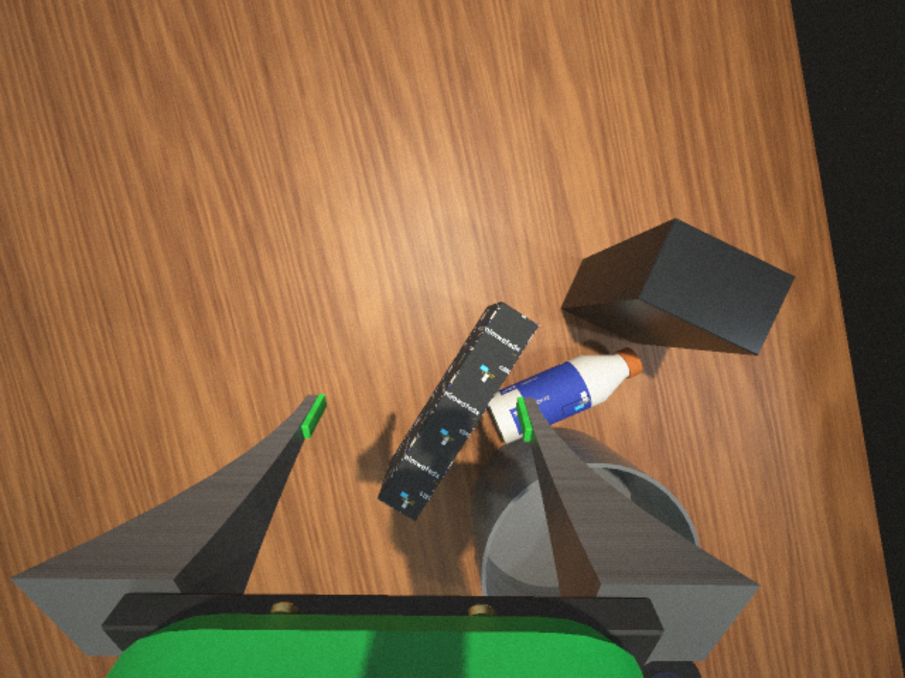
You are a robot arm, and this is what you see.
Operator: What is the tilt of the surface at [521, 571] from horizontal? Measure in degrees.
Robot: 1
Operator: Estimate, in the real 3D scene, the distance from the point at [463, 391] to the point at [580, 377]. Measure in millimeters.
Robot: 123
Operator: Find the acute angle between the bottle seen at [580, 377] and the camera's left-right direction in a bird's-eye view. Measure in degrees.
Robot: 23
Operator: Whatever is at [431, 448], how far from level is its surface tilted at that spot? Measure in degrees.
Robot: 0
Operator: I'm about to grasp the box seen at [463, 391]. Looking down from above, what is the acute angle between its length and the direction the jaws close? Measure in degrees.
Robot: 59
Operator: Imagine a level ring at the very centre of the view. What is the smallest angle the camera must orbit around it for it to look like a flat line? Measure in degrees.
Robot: 87
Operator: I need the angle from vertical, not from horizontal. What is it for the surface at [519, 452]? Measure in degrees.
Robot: 0
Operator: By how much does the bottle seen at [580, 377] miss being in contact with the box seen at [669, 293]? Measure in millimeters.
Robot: 12
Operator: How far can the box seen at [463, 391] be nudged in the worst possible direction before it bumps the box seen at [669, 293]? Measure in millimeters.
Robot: 52
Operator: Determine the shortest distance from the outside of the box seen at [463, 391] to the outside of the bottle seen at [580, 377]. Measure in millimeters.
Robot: 8
